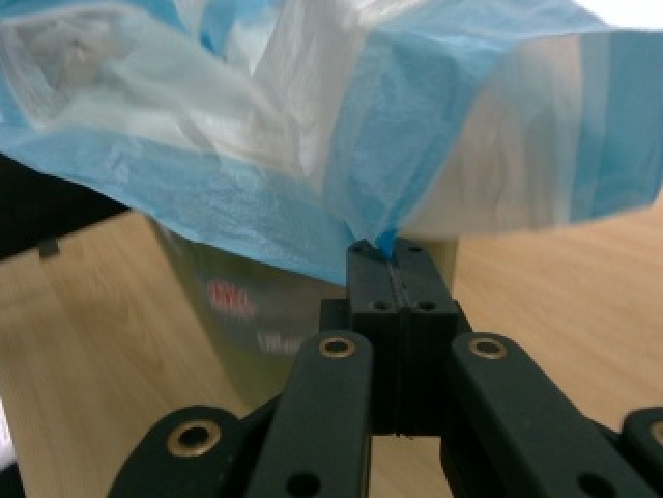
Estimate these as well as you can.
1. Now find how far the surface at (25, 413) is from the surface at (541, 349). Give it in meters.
The estimated distance from the surface at (25, 413) to the surface at (541, 349) is 0.364 m.
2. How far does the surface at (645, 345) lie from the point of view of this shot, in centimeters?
From where the picture was taken, the surface at (645, 345) is about 29.6 cm away.
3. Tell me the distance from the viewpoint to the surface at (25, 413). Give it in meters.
The surface at (25, 413) has a depth from the camera of 0.322 m.
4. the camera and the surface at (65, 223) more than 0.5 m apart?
Yes.
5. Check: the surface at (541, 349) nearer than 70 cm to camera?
Yes.
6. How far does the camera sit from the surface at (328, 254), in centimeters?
Looking through the camera, the surface at (328, 254) is about 12.9 cm away.
